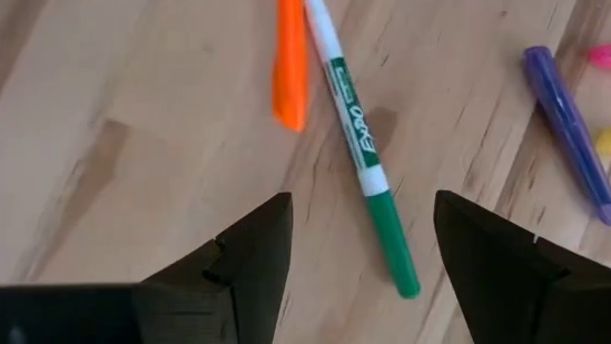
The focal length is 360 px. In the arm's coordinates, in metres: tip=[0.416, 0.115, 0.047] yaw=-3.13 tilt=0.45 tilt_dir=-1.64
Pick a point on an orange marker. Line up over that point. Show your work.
Orange marker: at (289, 38)
Where the gripper would land: (352, 197)
Error right in the image ~ -0.028 m
Error up in the image ~ 0.067 m
Image right, in the arm's axes = (cos(yaw), sin(yaw)) = (cos(-3.13), sin(-3.13)) = (-1.000, -0.012)
Image up, in the arm's axes = (-sin(yaw), cos(yaw)) = (0.012, -1.000)
Move = error right * image right + error up * image up = -0.028 * (-1.000, -0.012) + 0.067 * (0.012, -1.000) = (0.029, -0.067) m
New position = tip + move = (0.416, 0.115) + (0.029, -0.067) = (0.445, 0.048) m
Length of the move = sqrt(0.029**2 + (-0.067)**2) = 0.073 m
Lined up before the move (within 0.02 m)? 0.073 >= 0.02, so no
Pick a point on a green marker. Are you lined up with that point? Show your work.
Green marker: at (361, 161)
Where the gripper would land: (352, 197)
Error right in the image ~ 0.002 m
Error up in the image ~ 0.015 m
Image right, in the arm's axes = (cos(yaw), sin(yaw)) = (cos(-3.13), sin(-3.13)) = (-1.000, -0.012)
Image up, in the arm's axes = (-sin(yaw), cos(yaw)) = (0.012, -1.000)
Move = error right * image right + error up * image up = 0.002 * (-1.000, -0.012) + 0.015 * (0.012, -1.000) = (-0.002, -0.015) m
New position = tip + move = (0.416, 0.115) + (-0.002, -0.015) = (0.414, 0.100) m
Length of the move = sqrt((-0.002)**2 + (-0.015)**2) = 0.015 m
Lined up (within 0.02 m)? 0.015 < 0.02, so yes
